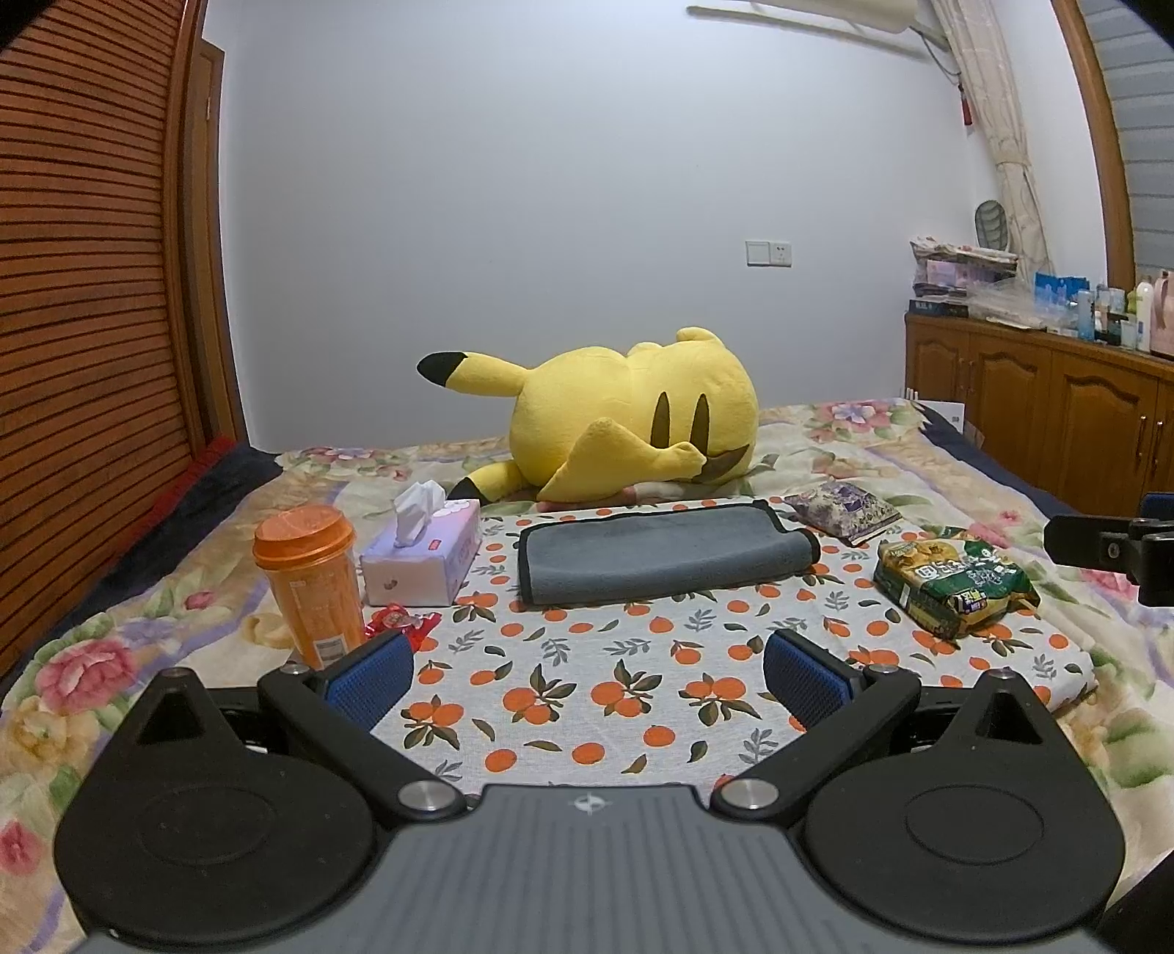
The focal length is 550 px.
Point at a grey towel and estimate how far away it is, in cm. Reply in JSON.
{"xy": [660, 552], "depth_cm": 57.0}
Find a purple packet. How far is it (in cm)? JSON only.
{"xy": [844, 508], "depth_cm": 61.4}
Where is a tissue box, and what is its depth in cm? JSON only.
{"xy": [421, 562], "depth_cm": 50.3}
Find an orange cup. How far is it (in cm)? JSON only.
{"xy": [311, 584], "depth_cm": 35.8}
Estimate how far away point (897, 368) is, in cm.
189.4
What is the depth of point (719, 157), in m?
1.596
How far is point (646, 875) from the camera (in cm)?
4.7
